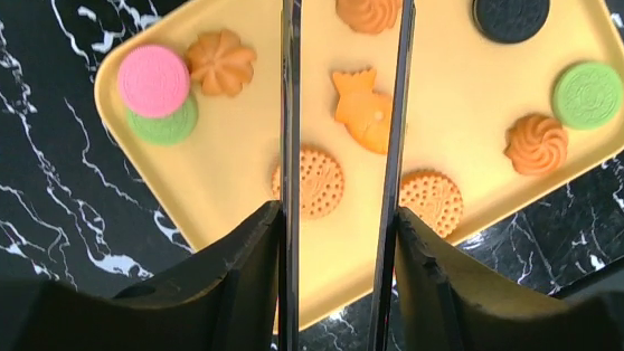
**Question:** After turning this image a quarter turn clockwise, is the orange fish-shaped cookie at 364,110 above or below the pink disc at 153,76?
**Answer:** Below.

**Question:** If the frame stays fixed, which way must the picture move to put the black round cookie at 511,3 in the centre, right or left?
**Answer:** Left.

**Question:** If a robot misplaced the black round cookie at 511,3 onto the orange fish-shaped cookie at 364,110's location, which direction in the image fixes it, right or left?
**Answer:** Right.

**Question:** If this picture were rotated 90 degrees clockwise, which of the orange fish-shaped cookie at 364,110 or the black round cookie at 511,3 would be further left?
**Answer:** The orange fish-shaped cookie.

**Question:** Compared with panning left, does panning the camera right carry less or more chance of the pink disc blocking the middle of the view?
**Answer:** Less.

